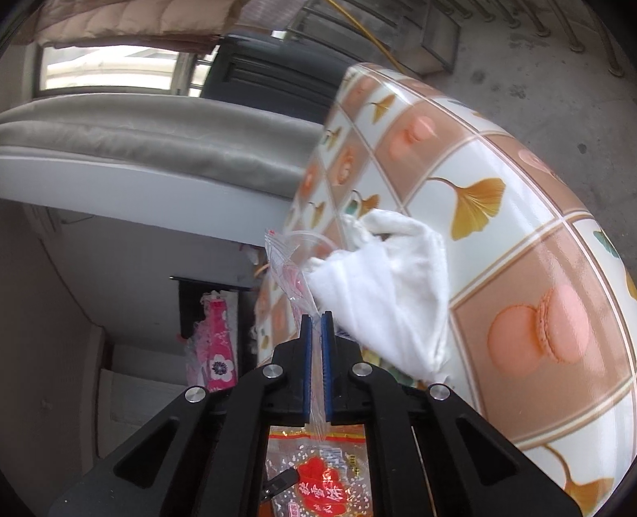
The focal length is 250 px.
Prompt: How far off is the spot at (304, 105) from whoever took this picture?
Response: ~0.720 m

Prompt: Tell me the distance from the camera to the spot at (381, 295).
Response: ~0.177 m

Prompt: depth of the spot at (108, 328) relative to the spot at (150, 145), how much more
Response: ~2.267 m

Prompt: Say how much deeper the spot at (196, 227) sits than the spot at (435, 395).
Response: ~0.936 m

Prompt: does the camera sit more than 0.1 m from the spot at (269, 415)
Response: no

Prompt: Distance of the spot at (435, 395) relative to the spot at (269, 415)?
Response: ~0.051 m

